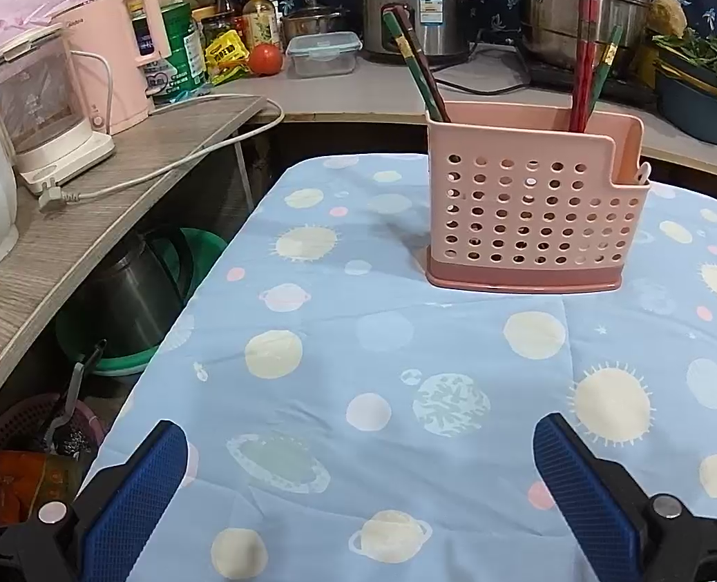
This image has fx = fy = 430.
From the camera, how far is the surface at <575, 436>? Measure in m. 0.093
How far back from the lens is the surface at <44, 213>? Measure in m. 0.408
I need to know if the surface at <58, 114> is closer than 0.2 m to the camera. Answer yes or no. no
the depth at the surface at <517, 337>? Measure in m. 0.312
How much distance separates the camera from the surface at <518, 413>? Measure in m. 0.265
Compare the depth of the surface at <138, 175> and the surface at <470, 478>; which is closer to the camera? surface at <470, 478>
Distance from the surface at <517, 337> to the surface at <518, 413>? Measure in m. 0.068
